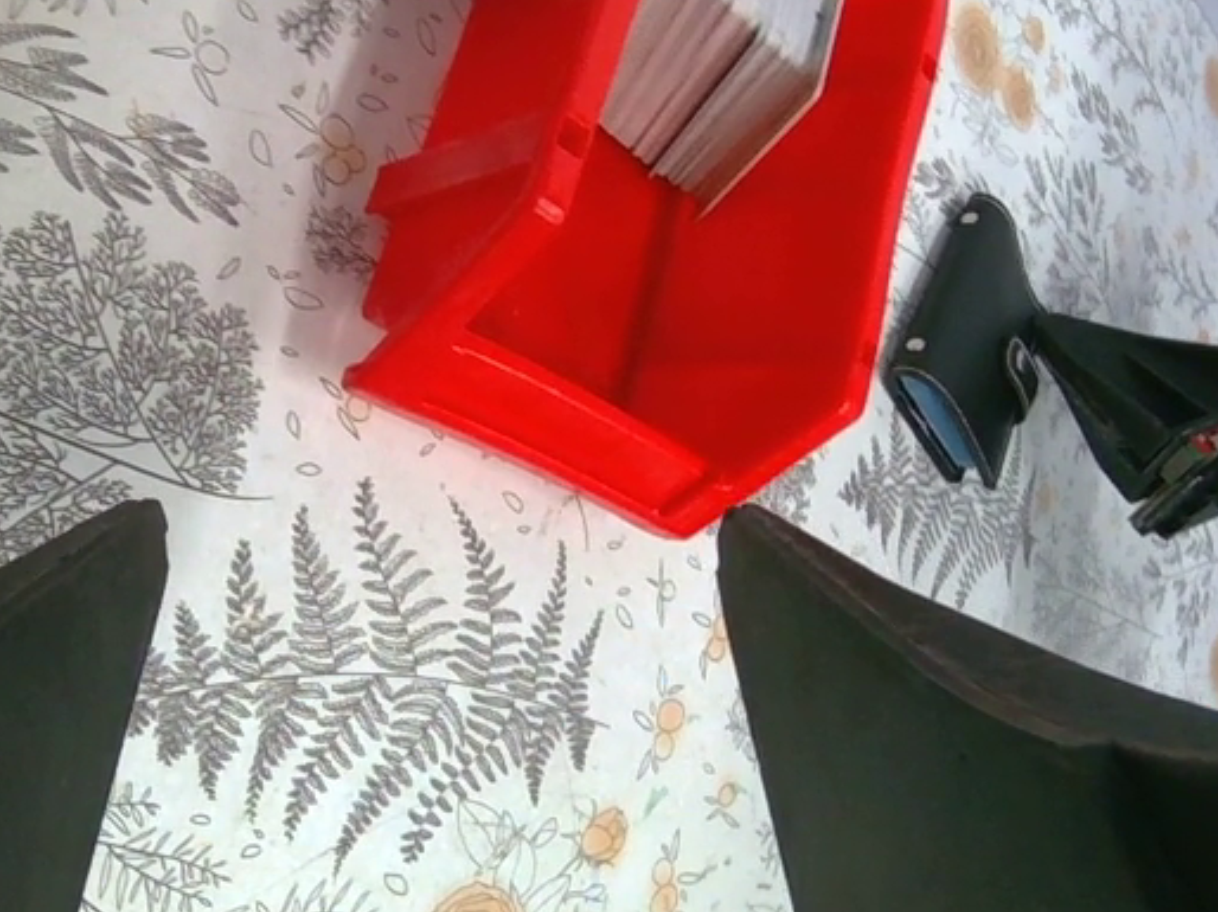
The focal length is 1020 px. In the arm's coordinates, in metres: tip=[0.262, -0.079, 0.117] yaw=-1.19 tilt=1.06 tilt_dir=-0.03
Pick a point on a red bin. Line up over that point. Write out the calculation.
Red bin: pixel (631, 339)
Spot straight below the gripper: (175, 492)
Error right in the picture ~ 0.146 m
Error up in the picture ~ 0.045 m
Picture right, in the arm's axes = (cos(yaw), sin(yaw)) = (cos(-1.19), sin(-1.19)) = (0.372, -0.928)
Picture up, in the arm's axes = (-sin(yaw), cos(yaw)) = (0.928, 0.372)
Move = error right * picture right + error up * picture up = 0.146 * (0.372, -0.928) + 0.045 * (0.928, 0.372) = (0.096, -0.119) m
New position = tip + move = (0.262, -0.079) + (0.096, -0.119) = (0.358, -0.198) m
Distance to move = sqrt(0.096**2 + (-0.119)**2) = 0.153 m
Lined up before the move (within 0.02 m)? 0.153 >= 0.02, so no
